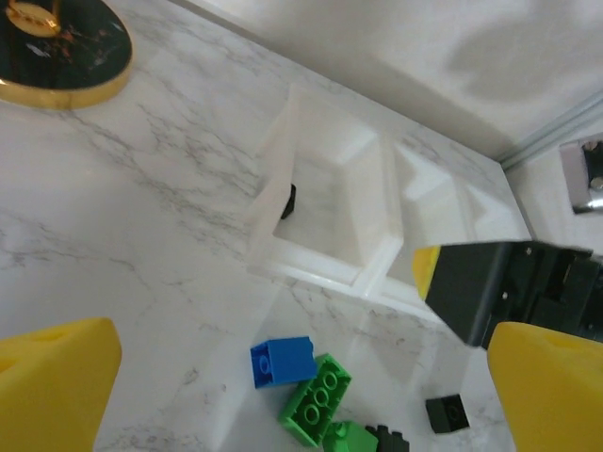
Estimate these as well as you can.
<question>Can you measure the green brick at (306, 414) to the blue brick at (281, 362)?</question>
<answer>2.0 in</answer>
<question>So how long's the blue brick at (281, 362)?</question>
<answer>1.9 in</answer>
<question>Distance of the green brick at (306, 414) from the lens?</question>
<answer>11.2 in</answer>
